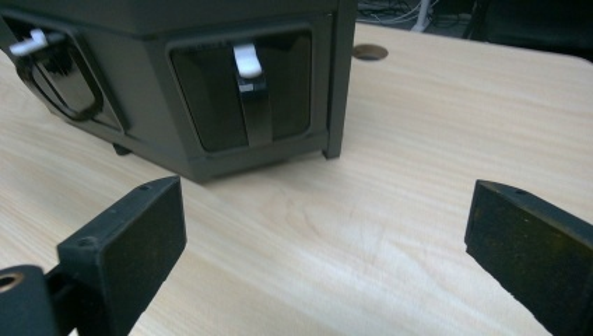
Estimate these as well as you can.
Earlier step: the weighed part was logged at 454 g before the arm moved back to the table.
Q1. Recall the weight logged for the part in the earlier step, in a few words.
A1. 454 g

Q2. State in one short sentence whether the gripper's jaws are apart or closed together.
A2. The gripper's jaws are apart.

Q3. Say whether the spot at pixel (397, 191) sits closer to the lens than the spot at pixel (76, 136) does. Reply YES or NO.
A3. YES

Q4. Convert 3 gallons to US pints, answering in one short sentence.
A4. Three US gallons equal 24 US pints.

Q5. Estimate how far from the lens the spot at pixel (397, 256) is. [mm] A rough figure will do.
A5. 180 millimetres

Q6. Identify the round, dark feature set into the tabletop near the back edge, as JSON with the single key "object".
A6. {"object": "cable hole"}

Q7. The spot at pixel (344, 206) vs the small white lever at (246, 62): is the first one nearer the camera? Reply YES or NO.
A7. NO

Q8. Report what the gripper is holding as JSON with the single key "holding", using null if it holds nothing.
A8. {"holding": null}

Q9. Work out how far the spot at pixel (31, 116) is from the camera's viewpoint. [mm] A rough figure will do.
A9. 300 millimetres

